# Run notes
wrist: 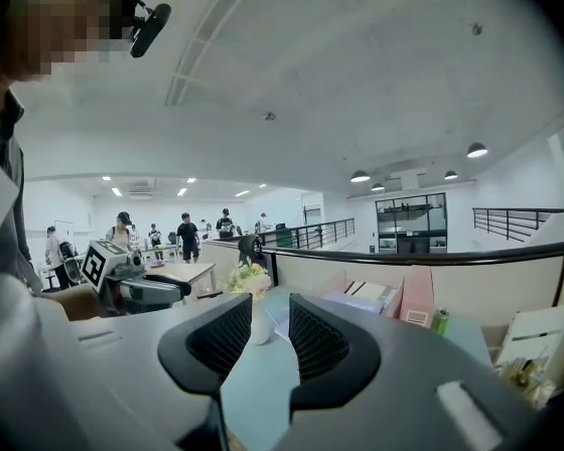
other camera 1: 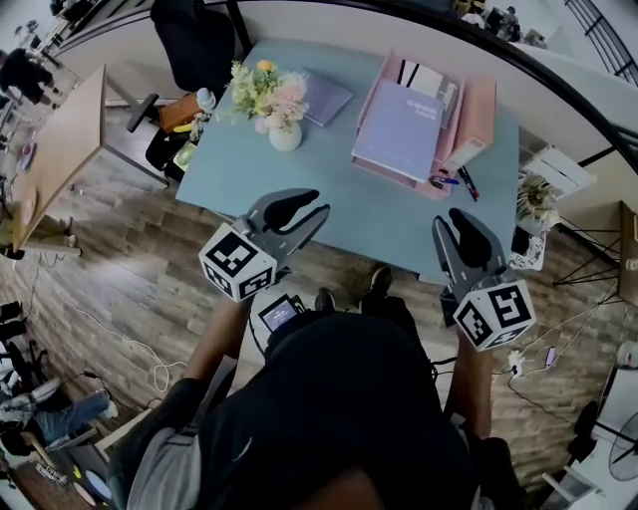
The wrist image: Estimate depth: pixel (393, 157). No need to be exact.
Seen from the camera, pixel (393, 157) lies at a depth of 4.5 meters.
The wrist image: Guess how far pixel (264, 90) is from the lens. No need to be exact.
Seen from the camera, pixel (264, 90) lies at a depth of 2.1 meters.
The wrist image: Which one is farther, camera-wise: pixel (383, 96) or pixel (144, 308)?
Between pixel (383, 96) and pixel (144, 308), the greater distance from the camera belongs to pixel (383, 96).
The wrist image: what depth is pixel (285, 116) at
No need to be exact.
The z-distance from the camera to pixel (285, 116) is 2.8 meters.
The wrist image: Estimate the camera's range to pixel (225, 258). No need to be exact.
Pixel (225, 258) sits 1.7 meters from the camera.
